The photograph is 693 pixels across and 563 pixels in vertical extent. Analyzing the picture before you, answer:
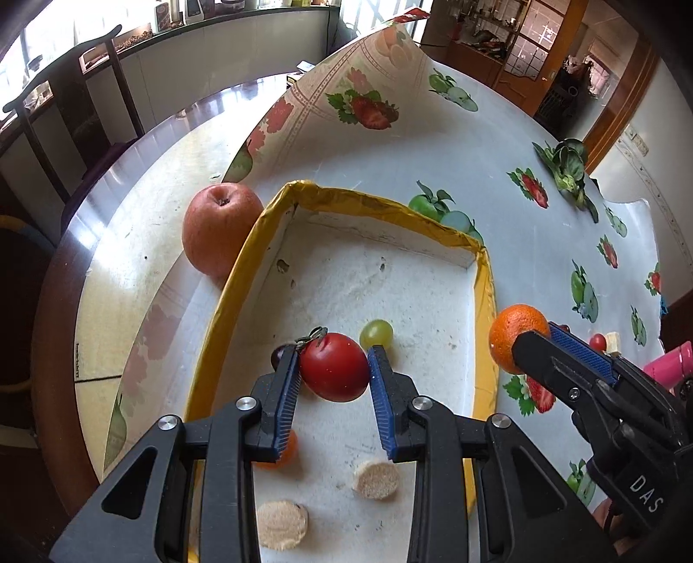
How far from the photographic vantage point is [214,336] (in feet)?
0.473

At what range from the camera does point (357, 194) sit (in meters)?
0.208

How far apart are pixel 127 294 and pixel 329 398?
24.9 cm

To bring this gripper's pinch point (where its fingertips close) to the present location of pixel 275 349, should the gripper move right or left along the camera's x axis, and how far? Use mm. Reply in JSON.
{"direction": "left", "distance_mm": 42}

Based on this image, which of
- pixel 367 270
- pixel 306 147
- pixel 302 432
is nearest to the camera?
pixel 302 432

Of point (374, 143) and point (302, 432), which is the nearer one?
point (302, 432)

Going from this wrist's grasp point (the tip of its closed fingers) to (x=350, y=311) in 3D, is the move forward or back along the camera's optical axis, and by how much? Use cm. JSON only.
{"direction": "forward", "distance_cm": 7.9}

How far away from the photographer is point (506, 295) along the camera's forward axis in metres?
0.235

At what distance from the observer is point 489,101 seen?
1.050 ft

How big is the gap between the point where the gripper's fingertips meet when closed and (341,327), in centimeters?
7.2

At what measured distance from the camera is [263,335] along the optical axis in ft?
0.624

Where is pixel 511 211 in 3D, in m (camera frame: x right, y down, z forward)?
(0.218, -0.090, 0.266)

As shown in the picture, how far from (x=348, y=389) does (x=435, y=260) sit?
17.5 cm

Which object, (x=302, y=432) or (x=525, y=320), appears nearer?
(x=525, y=320)

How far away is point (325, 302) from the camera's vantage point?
0.209m

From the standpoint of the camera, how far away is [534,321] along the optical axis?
0.341ft

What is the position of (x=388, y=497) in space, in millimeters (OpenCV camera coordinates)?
(40, 155, 145)

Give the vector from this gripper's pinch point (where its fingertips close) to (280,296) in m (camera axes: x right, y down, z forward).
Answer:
(-0.041, -0.025, 0.075)

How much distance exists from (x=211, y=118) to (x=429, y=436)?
1.730 ft

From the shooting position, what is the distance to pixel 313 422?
0.168 metres

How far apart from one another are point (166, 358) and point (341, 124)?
294mm

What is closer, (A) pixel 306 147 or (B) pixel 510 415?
(B) pixel 510 415

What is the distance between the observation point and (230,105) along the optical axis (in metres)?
0.399

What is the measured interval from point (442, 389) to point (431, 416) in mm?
136

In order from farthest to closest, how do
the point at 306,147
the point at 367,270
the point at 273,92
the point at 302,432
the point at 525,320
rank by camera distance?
the point at 273,92
the point at 306,147
the point at 367,270
the point at 302,432
the point at 525,320

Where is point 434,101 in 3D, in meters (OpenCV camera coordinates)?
(0.146, -0.262, 0.298)

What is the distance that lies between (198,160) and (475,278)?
38.2 centimetres
